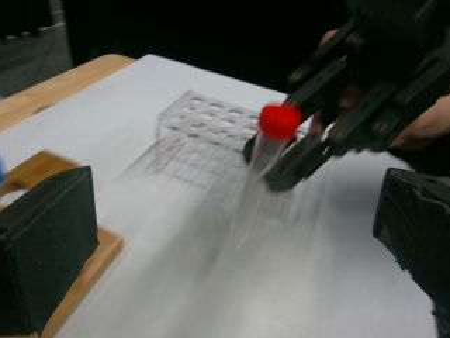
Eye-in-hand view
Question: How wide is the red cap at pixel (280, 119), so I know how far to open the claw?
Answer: about 2.1 cm

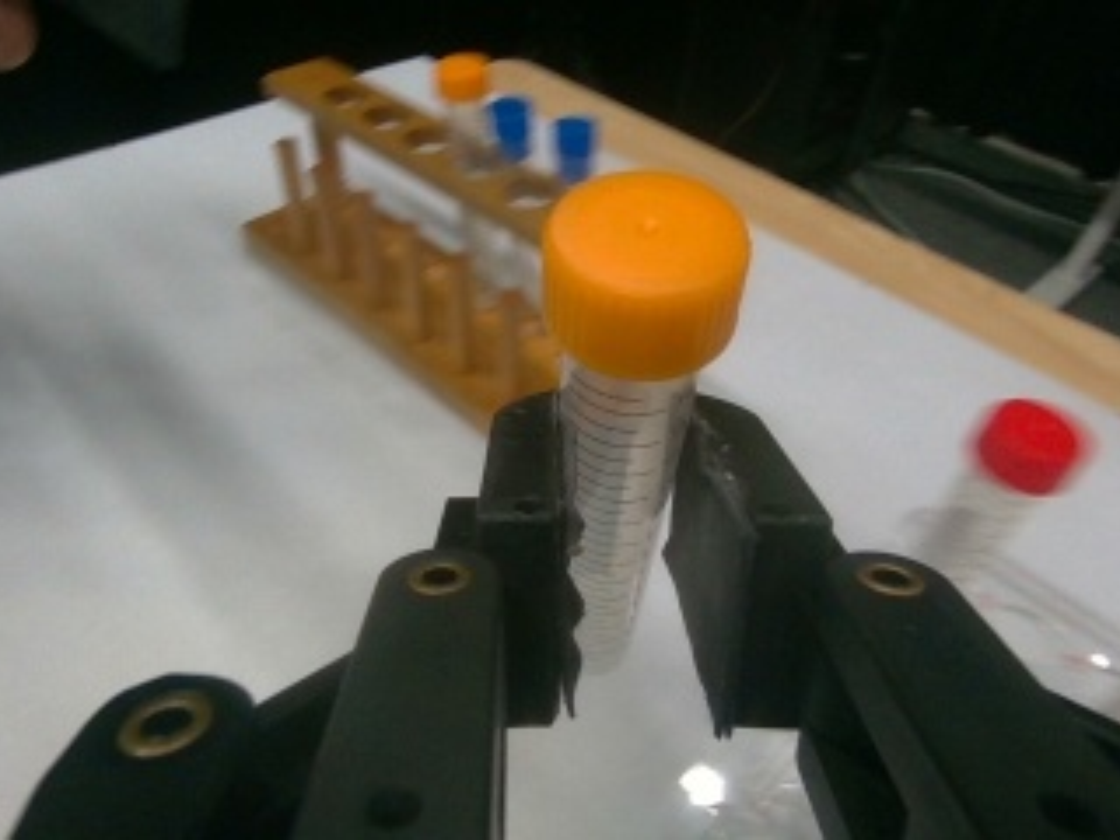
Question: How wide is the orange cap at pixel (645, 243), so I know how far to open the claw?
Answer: about 1.7 cm

